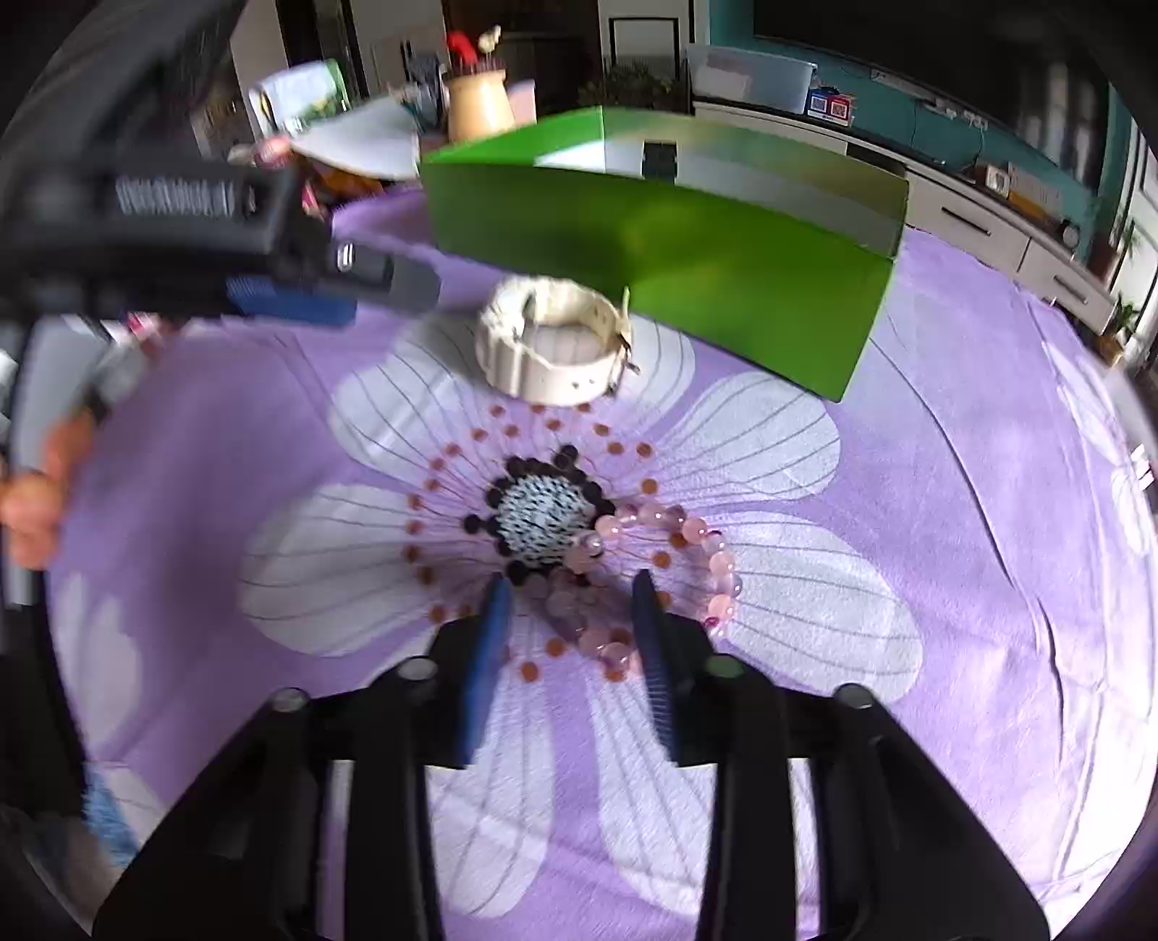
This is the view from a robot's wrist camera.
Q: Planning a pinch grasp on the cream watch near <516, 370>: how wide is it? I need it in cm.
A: 6.1
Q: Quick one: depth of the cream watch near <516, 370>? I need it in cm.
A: 16.4
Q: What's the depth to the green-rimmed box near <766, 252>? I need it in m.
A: 0.146
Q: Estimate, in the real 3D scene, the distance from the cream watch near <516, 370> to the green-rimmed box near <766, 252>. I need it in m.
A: 0.108
